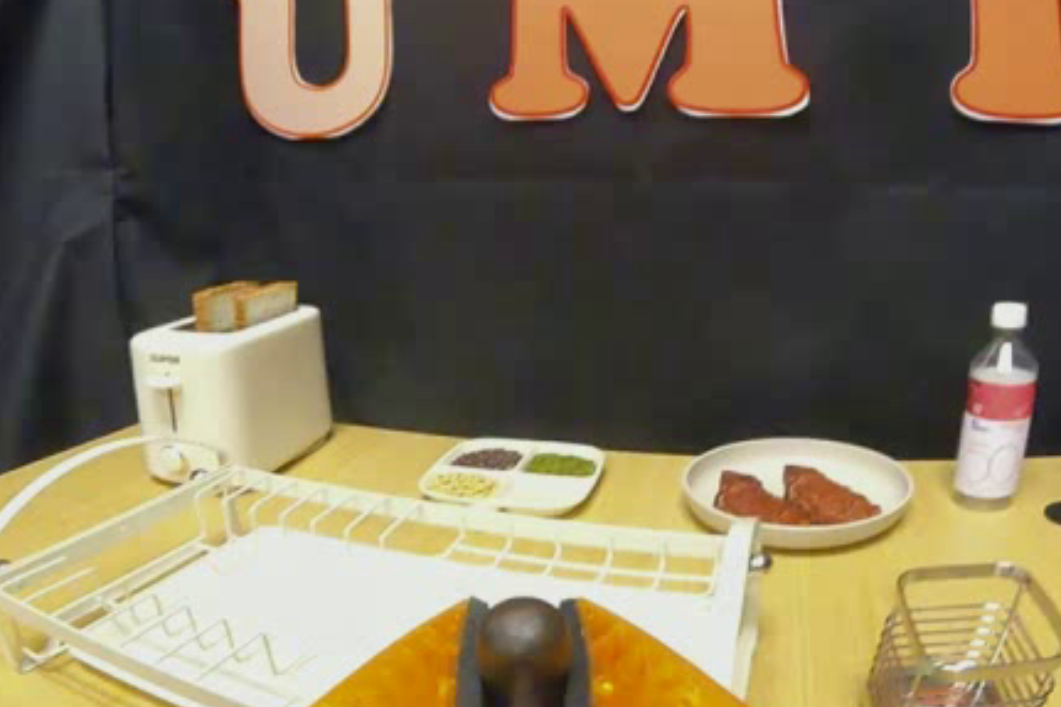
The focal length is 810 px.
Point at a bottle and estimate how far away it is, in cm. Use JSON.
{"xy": [998, 407], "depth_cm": 54.1}
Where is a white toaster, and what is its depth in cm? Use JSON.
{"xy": [230, 385], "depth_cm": 65.8}
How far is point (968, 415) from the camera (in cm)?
57.2
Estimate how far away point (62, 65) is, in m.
1.030
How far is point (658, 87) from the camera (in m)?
0.824
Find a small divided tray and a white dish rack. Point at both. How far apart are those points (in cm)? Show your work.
Small divided tray: at (515, 476), depth ≈ 69.5 cm
White dish rack: at (299, 587), depth ≈ 48.0 cm
Offset across the image ≈ 14.5 cm
Depth offset = 69.5 - 48.0 = 21.5 cm
Total distance = √(offset across the image² + depth offset²) = √(14.5² + 21.5²) = 25.9 cm
